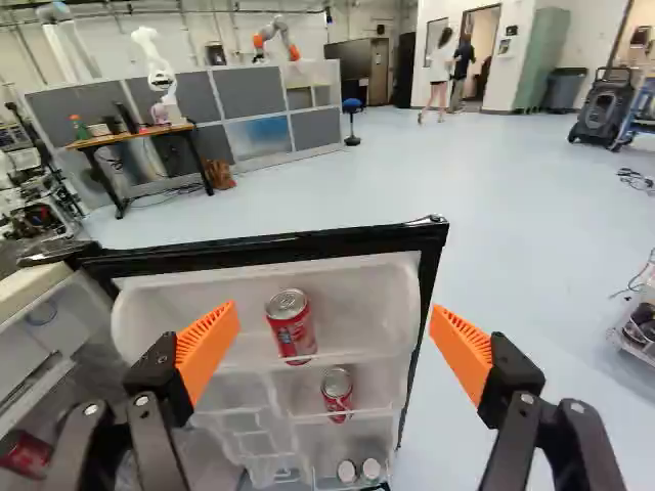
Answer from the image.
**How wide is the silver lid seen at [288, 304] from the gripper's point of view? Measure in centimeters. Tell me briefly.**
The silver lid seen at [288, 304] is roughly 5.2 centimeters across.

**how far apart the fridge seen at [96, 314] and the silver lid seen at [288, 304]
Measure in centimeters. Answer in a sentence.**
Measured point to point, the fridge seen at [96, 314] and the silver lid seen at [288, 304] are 30.3 centimeters apart.

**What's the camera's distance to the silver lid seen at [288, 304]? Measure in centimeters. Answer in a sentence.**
The silver lid seen at [288, 304] has a depth from the camera of 31.2 centimeters.

